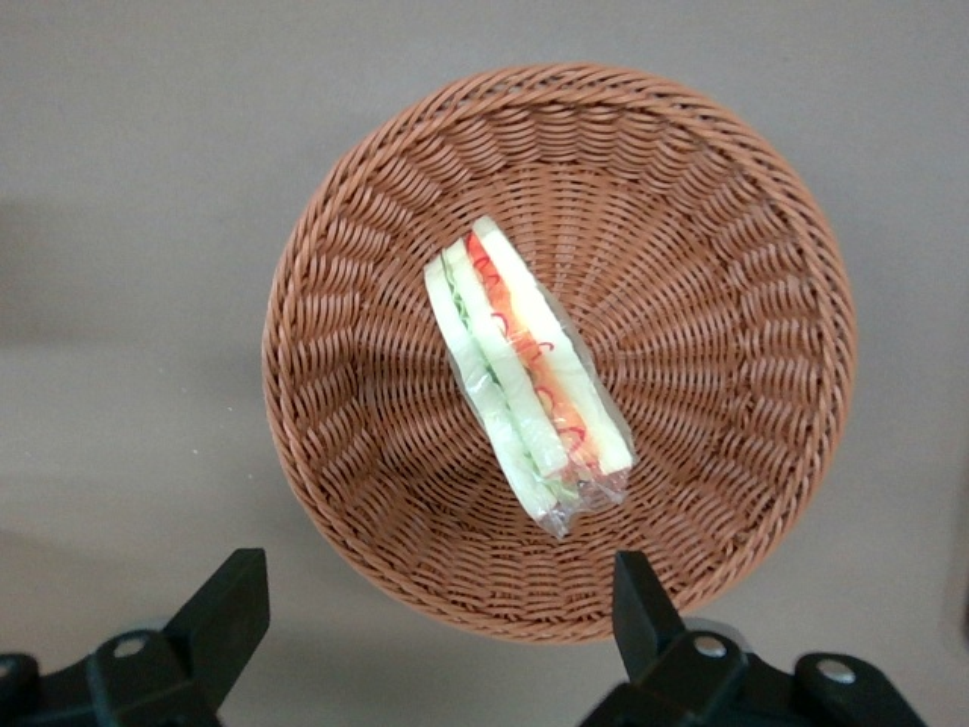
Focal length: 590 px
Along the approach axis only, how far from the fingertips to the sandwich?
0.09 m
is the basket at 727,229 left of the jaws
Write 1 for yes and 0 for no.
0
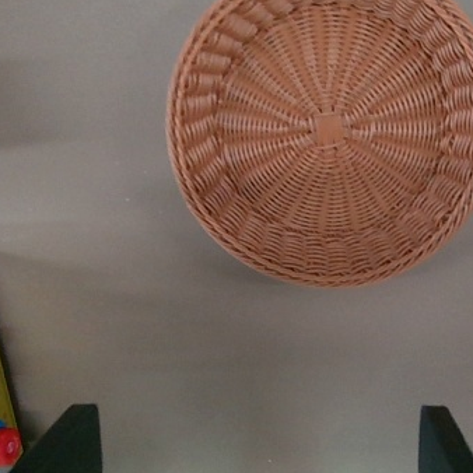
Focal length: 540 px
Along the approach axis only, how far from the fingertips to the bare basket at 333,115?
0.37 m
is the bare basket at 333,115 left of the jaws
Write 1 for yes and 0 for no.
0
